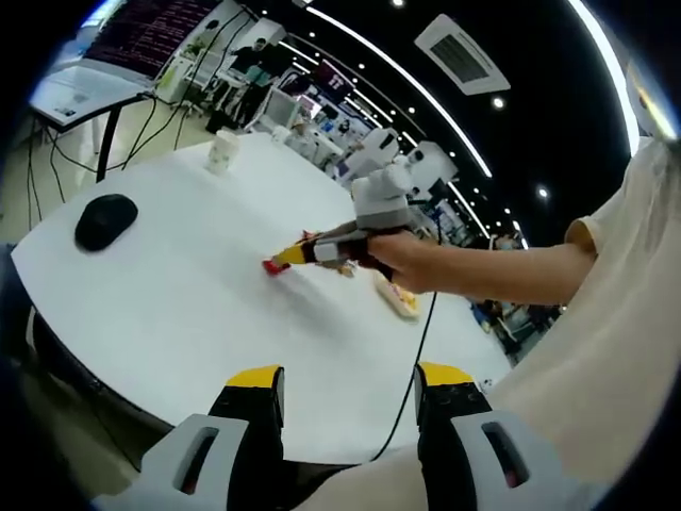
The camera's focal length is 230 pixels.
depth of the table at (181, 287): 0.7 feet
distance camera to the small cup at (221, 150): 1.3 feet
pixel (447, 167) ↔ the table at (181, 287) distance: 19.5 feet
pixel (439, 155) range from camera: 16.1 feet
